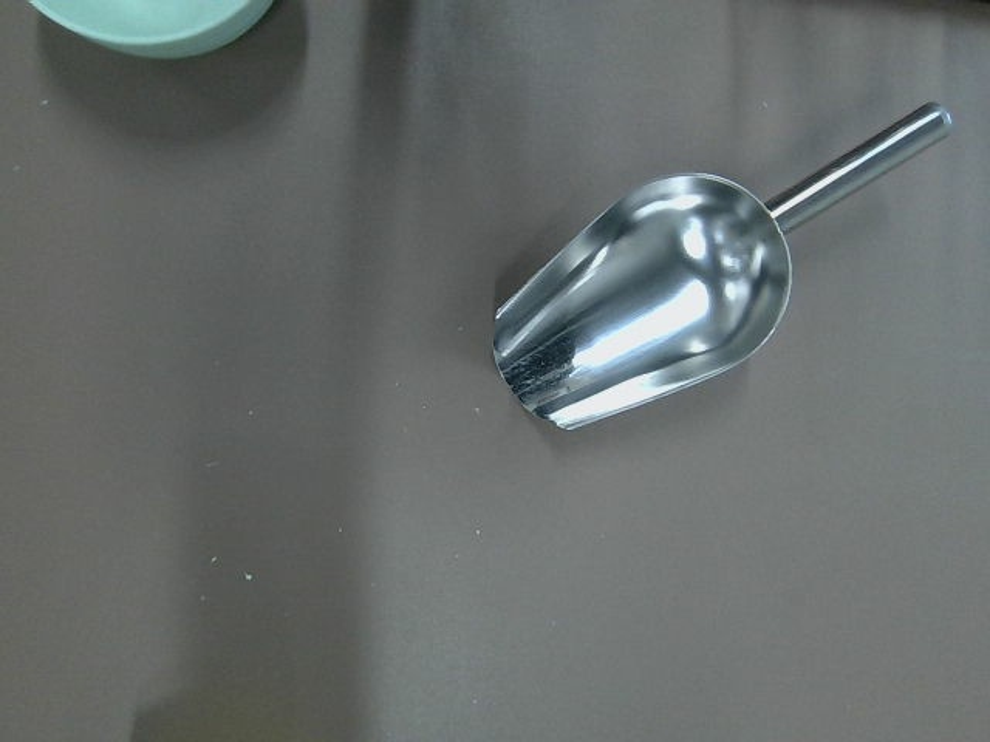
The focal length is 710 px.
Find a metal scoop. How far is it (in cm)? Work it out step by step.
Location: (669, 292)
Opposite edges: (513, 392), (941, 107)
Span in the image = √((941 − 513)² + (392 − 107)²) = 514 px
Physical span ≈ 24.2 cm
Distance = focal length × physical span / span in the image = 710 × 24.2 / 514 = 33.4 cm
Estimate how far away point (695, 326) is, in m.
0.348
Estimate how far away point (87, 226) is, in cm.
35.9
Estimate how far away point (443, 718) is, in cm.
36.2
